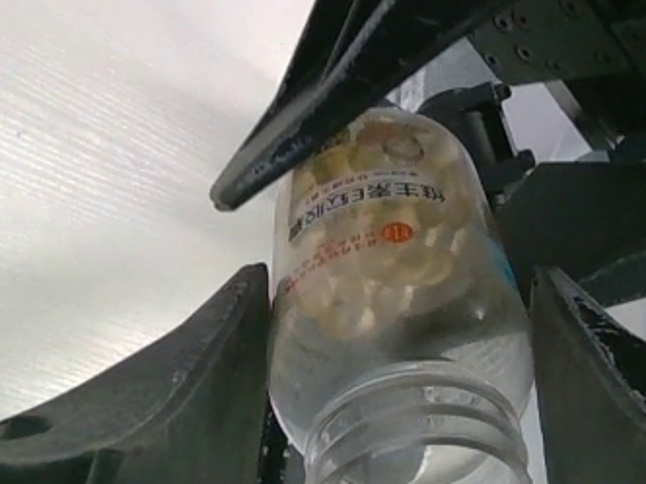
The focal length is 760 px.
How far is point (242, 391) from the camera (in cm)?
11.3
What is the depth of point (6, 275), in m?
0.385
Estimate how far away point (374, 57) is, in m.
0.149
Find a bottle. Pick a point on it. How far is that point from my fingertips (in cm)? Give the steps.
Where the fingertips would meet: pixel (407, 281), depth: about 14.9 cm
Bottle: pixel (399, 387), depth: about 12.3 cm
Ahead = object depth - fingertip depth = 12.3 - 14.9 = -2.6 cm
Right of the fingertips: about -0.1 cm
Down from the fingertips: about 1.4 cm
Distance = sqrt(ahead^2 + right^2 + down^2) = sqrt((-2.6)^2 + (-0.1)^2 + 1.4^2) = 3.0 cm
